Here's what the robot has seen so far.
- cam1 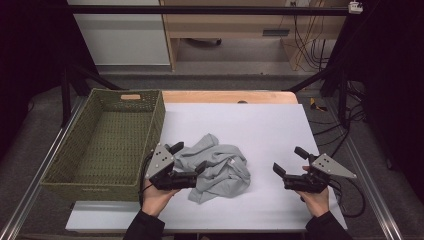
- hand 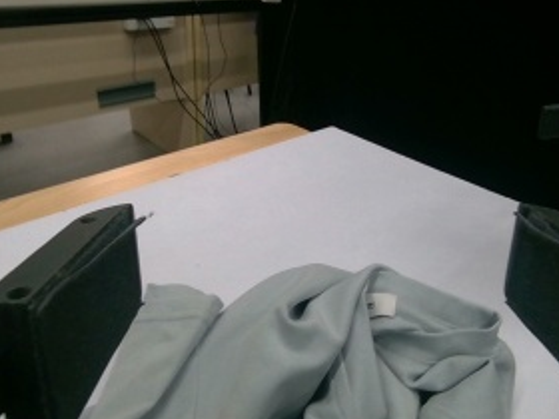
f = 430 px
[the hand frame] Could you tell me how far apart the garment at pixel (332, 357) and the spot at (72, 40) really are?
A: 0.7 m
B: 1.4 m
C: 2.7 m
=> B: 1.4 m
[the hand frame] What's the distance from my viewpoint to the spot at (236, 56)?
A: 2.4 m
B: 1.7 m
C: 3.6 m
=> B: 1.7 m
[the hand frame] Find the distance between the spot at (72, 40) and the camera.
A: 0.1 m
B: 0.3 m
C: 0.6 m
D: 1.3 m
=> D: 1.3 m
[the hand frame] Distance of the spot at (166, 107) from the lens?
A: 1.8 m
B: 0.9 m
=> A: 1.8 m
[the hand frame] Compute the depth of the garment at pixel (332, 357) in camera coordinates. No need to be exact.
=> 0.2 m.
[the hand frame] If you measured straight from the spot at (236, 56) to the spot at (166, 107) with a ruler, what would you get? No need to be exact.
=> 0.4 m.
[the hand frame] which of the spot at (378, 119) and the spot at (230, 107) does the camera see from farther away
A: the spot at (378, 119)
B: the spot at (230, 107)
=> B: the spot at (230, 107)
